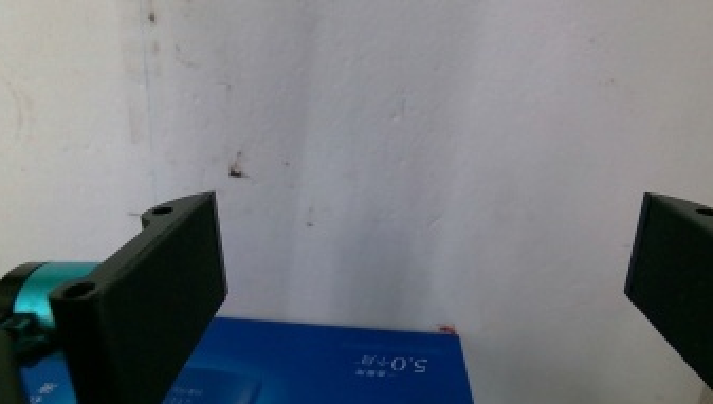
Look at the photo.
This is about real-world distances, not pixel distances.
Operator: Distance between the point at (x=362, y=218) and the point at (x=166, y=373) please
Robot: About 15.1 cm.
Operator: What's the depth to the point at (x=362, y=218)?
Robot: About 22.5 cm.
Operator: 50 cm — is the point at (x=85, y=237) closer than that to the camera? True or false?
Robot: True.
